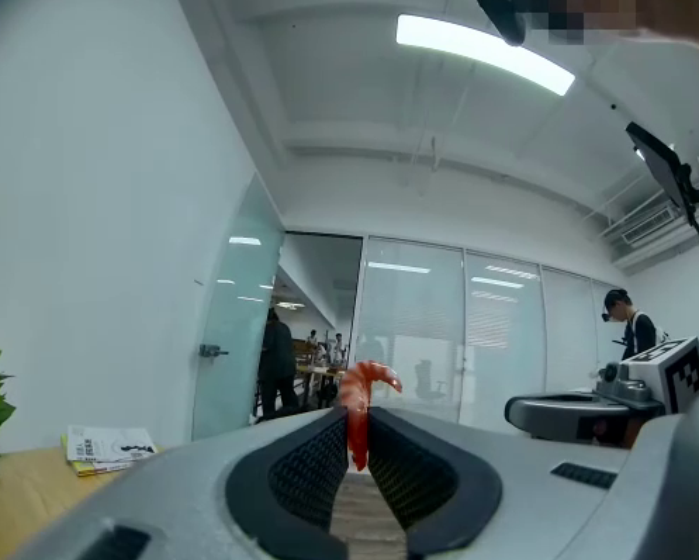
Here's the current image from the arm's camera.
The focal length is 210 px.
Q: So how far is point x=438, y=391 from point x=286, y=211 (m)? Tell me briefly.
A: About 2.51 meters, straight-line.
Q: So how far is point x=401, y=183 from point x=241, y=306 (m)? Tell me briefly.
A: About 2.22 meters, straight-line.
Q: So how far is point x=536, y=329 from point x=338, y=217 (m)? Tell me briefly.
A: About 2.59 meters, straight-line.
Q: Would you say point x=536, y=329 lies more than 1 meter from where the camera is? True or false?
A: True.
